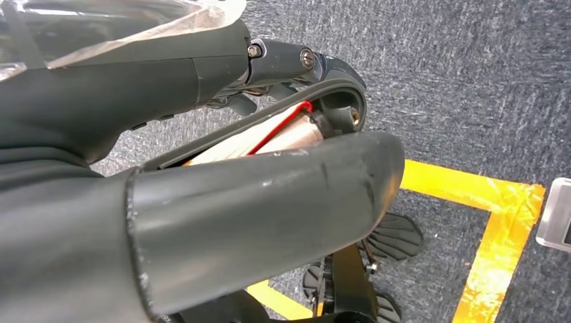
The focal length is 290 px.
[INFO] real distance the surface at (469, 196) to the surface at (515, 173): 3.2 inches.
[INFO] Euclidean distance the surface at (482, 38) to the surface at (500, 256): 15.4 inches.
[INFO] the surface at (388, 221) distance to camera: 23.8 inches.
[INFO] estimated 3D distance, the surface at (466, 177) to the surface at (388, 221): 6.7 inches.
[INFO] depth to the surface at (482, 38): 19.8 inches.
[INFO] distance camera to the surface at (549, 50): 18.2 inches.
[INFO] estimated depth of the surface at (500, 256): 20.5 inches.
[INFO] the surface at (466, 177) range from camera: 21.0 inches.
